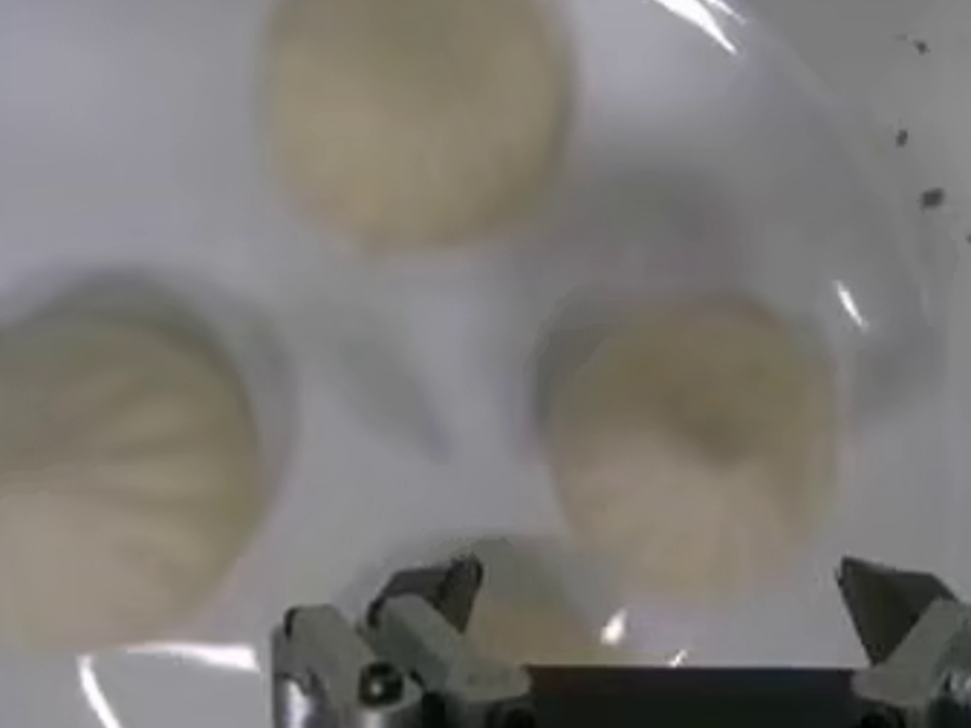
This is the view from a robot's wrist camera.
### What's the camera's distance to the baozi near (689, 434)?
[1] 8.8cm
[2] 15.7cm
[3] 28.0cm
3

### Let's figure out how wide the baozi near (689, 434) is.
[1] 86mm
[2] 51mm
1

